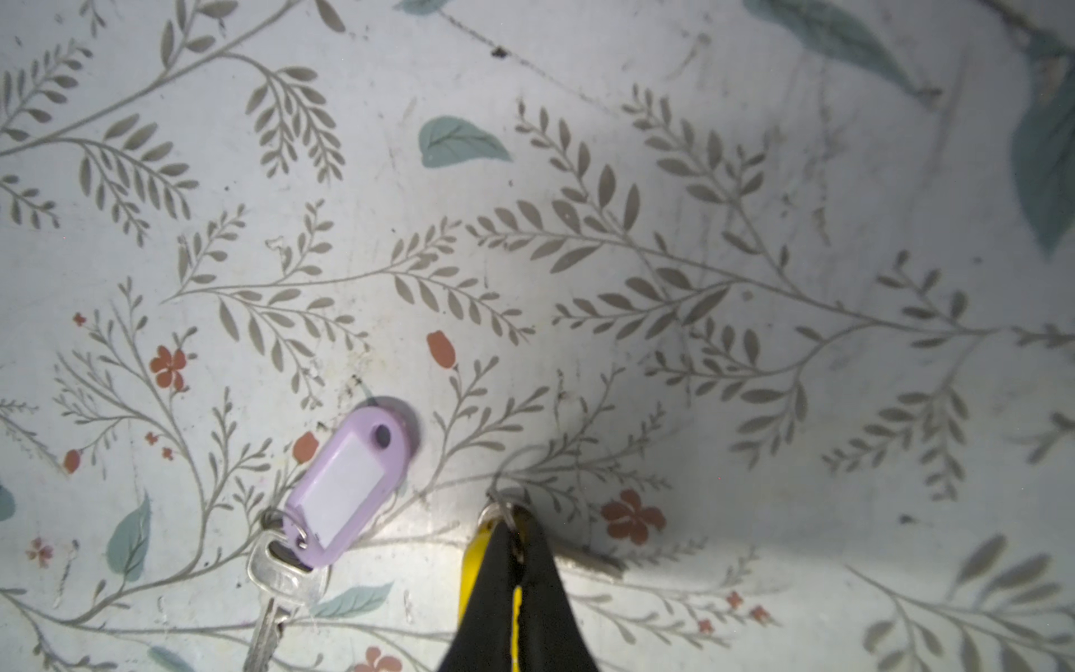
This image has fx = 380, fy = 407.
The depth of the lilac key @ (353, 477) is 10 centimeters.
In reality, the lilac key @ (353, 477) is 2 centimeters wide.
